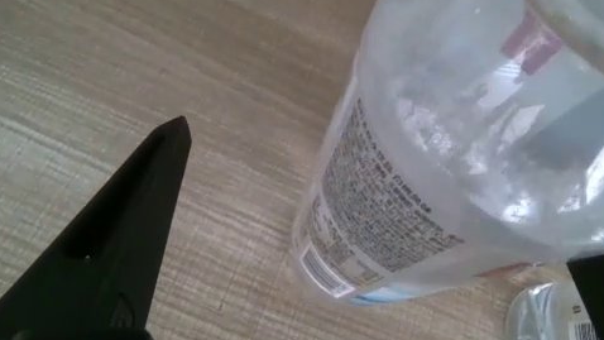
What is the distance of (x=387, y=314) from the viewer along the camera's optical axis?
210 millimetres

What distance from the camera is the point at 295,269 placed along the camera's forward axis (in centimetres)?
20.7

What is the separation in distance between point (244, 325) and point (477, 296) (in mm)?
124

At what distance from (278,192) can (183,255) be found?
5.6cm

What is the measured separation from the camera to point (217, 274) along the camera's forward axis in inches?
7.86

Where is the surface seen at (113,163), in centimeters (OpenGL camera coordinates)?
(-9.3, 0.3, -20.6)

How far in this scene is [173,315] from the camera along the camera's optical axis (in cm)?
19.0

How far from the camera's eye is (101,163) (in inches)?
8.07

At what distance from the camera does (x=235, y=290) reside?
7.83 inches

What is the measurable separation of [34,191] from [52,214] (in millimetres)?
14

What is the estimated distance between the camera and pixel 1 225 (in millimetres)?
186

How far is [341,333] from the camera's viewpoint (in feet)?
0.665

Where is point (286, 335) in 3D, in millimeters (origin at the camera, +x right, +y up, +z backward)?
(-7, -77, -197)

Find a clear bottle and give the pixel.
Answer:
(458, 163)
